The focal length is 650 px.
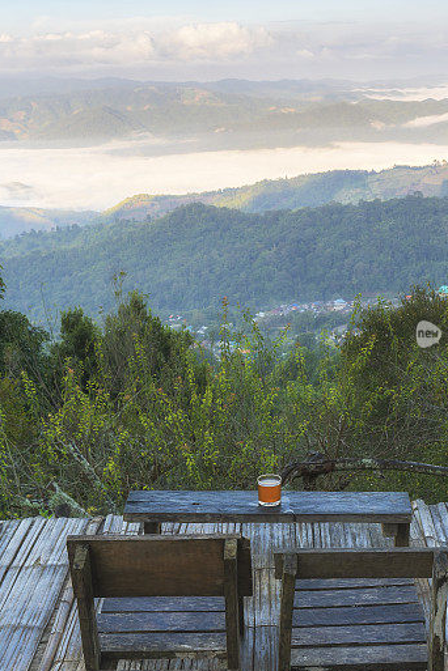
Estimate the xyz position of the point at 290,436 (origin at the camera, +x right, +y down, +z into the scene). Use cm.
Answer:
(54, 81, 525)

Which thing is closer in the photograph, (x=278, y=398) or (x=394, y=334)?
(x=278, y=398)

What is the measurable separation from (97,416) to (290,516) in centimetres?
290

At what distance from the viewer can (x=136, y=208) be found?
231 feet

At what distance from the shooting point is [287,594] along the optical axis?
1846 millimetres

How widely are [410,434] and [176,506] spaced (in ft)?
14.7

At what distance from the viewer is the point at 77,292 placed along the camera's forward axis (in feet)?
139

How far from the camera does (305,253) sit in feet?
145

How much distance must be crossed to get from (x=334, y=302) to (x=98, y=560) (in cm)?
3323

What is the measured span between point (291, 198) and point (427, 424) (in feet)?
225

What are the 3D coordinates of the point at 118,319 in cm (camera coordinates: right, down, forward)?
(-154, -23, 975)

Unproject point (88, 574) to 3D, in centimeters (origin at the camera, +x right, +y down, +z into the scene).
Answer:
(-38, 67, 186)

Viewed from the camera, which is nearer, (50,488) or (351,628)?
(351,628)

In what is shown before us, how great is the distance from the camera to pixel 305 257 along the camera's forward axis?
144 ft

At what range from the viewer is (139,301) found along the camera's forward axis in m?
11.0

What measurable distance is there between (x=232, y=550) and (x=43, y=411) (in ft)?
20.2

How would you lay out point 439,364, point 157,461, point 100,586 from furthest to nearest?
1. point 439,364
2. point 157,461
3. point 100,586

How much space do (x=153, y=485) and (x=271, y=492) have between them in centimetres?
244

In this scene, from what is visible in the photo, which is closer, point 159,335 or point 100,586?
point 100,586

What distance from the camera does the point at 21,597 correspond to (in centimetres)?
297

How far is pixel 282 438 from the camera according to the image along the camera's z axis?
18.0 feet

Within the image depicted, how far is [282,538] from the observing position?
3351mm

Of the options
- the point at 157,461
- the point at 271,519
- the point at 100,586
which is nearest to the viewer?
the point at 100,586
